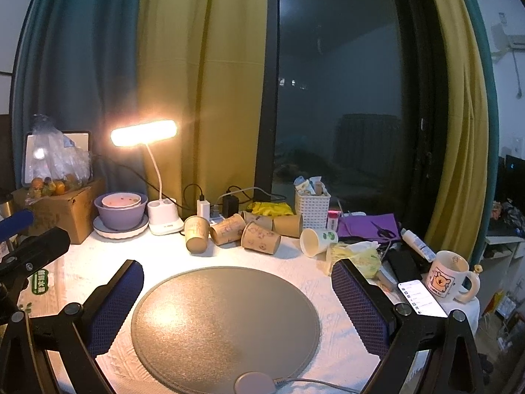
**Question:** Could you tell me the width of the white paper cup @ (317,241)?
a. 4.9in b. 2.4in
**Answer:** b

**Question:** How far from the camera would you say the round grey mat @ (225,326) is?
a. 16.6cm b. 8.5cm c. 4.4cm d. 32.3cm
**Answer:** d

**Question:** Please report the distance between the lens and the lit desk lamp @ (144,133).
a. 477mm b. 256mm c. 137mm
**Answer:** a

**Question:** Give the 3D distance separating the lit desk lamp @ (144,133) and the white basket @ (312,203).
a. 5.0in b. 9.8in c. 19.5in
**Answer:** c

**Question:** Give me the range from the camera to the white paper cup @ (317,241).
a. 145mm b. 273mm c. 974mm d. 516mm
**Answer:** d

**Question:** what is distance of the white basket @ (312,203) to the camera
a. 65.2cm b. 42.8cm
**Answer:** a

